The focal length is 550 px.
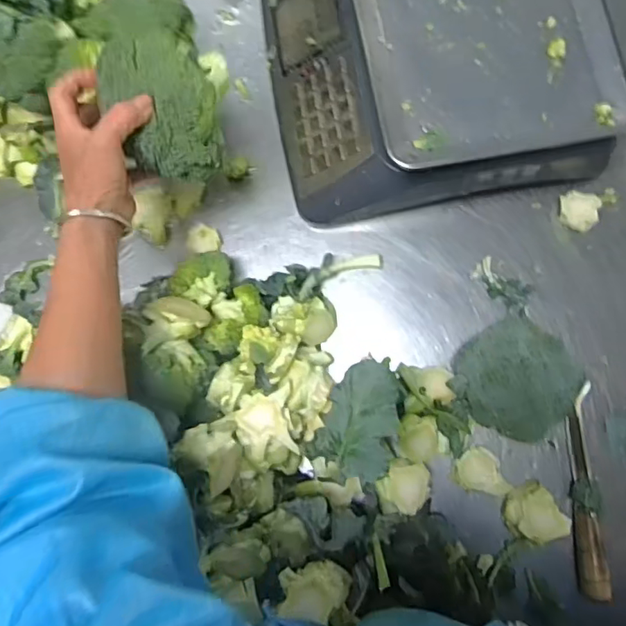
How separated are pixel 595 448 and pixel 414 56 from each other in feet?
1.411

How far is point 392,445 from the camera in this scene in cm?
56.2

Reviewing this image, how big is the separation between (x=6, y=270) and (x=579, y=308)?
0.637 meters

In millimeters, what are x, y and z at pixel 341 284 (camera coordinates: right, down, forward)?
(32, -32, 608)

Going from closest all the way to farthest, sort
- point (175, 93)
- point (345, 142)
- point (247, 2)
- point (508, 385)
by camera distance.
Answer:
point (175, 93) < point (508, 385) < point (345, 142) < point (247, 2)

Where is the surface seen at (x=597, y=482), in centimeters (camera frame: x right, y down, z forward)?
(28.7, 17.0, 54.3)

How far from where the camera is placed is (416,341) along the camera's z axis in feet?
1.952

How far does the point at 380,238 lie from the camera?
0.603 metres

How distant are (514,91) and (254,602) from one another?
51.2 centimetres

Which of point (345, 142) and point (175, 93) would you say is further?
point (345, 142)

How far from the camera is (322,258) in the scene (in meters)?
0.603

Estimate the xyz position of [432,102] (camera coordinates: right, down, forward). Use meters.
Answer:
(0.114, -0.199, 0.511)

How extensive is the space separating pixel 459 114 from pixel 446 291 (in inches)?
7.14

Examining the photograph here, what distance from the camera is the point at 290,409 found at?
0.508 meters

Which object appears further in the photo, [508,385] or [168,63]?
[508,385]

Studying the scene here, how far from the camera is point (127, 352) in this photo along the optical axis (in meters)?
0.505

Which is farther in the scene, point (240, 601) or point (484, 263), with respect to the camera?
point (484, 263)

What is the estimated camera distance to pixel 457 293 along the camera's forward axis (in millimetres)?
584

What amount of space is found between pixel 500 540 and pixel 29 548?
0.436 metres

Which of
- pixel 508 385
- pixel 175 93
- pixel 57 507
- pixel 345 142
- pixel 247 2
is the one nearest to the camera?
pixel 57 507

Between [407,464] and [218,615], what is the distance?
0.999 ft

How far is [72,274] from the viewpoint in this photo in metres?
0.427

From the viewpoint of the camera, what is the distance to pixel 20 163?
638 mm
